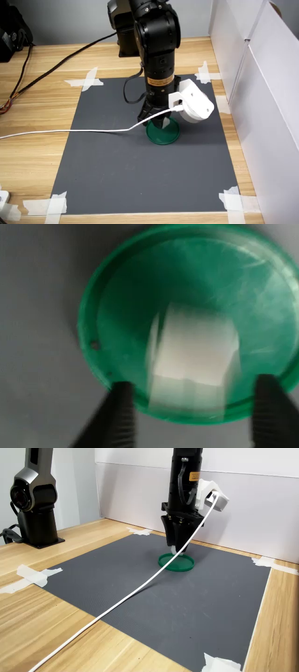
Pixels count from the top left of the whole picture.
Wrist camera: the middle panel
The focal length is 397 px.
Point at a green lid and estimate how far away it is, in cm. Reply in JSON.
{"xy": [227, 266], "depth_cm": 13.3}
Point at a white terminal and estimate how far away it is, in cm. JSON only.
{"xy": [195, 354], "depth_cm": 13.9}
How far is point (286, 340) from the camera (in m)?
0.147
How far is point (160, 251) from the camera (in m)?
0.131
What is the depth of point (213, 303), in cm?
14.0
